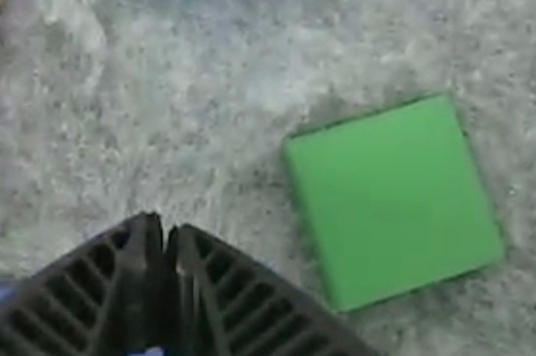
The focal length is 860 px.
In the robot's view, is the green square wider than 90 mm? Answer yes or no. no
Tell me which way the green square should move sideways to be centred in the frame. left
